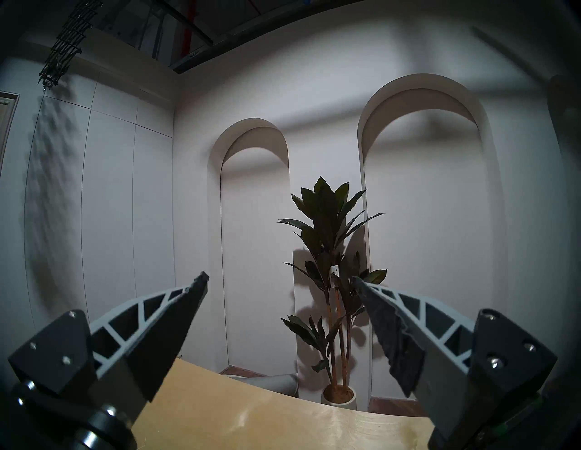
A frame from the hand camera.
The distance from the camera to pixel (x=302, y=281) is 1.50 m.
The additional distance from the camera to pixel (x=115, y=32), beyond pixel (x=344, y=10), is 0.89 m.
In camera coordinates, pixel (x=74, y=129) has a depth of 1.24 m.
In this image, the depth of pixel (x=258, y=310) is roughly 1.86 m.
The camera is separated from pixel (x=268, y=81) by 1.67 m.
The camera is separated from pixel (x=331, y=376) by 1.25 m.
